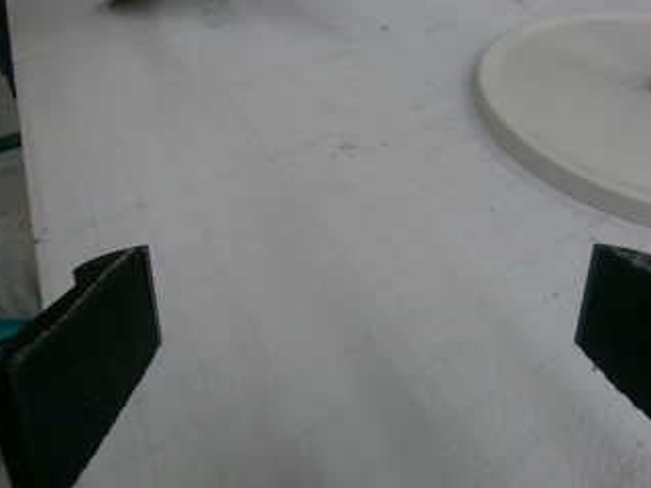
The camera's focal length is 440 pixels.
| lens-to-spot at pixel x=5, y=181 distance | 121.5 cm |
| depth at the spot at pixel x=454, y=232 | 19.7 cm |
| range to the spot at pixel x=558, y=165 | 21.0 cm |
